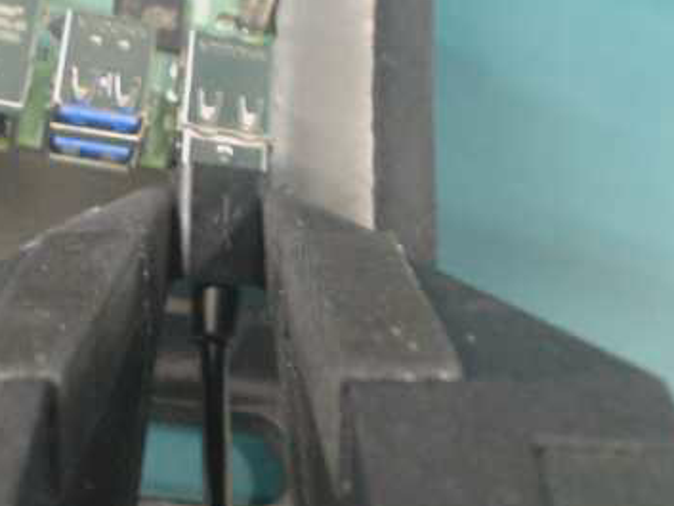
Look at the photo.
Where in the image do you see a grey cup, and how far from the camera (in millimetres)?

There isn't a grey cup in this view.

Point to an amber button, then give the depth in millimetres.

I don't see the amber button anywhere in the frame.

Find the distance between the spot at (424,505) and the spot at (245,260). Give it in millimetres.

Approx. 91 mm.

